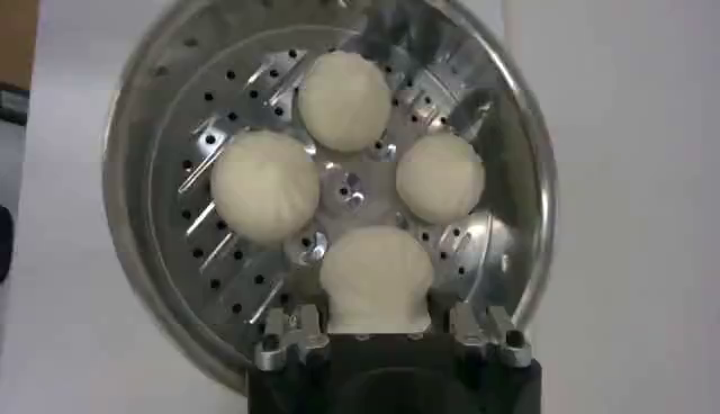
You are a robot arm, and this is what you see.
farther from viewpoint the spot at pixel x=71, y=146 vs the spot at pixel x=668, y=259: the spot at pixel x=668, y=259
true distance the spot at pixel x=87, y=333 to the spot at pixel x=71, y=146: 18.9 cm
farther one between the spot at pixel x=87, y=333 and the spot at pixel x=540, y=232: the spot at pixel x=87, y=333
camera depth of the spot at pixel x=686, y=78: 58.5 cm
distance to the spot at pixel x=458, y=92 minus distance to the spot at pixel x=186, y=253: 6.6 cm
